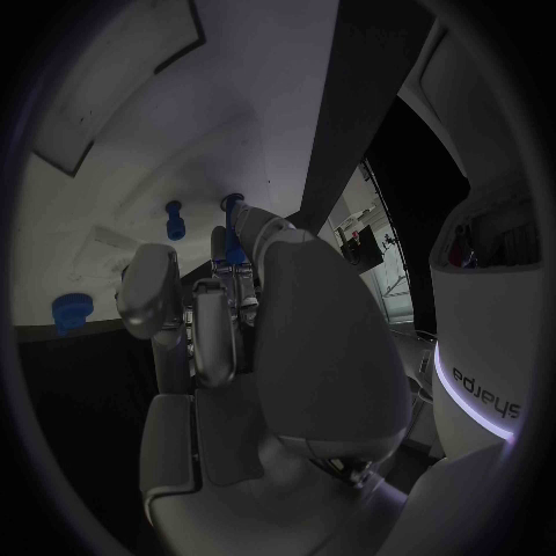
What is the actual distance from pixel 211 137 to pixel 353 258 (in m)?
1.819

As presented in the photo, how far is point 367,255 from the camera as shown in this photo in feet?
4.994

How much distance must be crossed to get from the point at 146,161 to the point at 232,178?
61 millimetres

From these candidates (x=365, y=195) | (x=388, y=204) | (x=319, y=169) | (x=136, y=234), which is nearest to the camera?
(x=136, y=234)

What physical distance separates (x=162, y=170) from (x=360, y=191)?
176.5cm

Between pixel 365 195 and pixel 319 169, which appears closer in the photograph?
pixel 319 169

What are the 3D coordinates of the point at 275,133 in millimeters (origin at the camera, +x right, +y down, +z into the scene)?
(0, -80, 93)

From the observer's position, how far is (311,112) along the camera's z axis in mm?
87

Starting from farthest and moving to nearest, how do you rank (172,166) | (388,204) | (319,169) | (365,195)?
(365,195), (388,204), (319,169), (172,166)

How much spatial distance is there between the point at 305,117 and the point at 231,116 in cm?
5.5

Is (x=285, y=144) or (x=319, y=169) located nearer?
(x=285, y=144)

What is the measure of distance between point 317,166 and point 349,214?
1341 millimetres

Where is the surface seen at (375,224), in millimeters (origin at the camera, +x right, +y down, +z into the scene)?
(1443, -585, 1921)

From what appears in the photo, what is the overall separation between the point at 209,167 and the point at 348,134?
0.436 feet

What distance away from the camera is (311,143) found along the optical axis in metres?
0.116

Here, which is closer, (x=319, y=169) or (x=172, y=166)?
(x=172, y=166)

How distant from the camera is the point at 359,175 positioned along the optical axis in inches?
56.16

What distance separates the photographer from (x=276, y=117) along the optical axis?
81mm

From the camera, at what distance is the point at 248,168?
106mm

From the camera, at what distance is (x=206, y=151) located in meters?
0.076

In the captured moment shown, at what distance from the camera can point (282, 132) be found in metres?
0.094

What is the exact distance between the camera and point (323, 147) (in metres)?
0.128

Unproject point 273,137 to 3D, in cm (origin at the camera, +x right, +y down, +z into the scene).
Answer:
(-0.1, -7.9, 9.5)
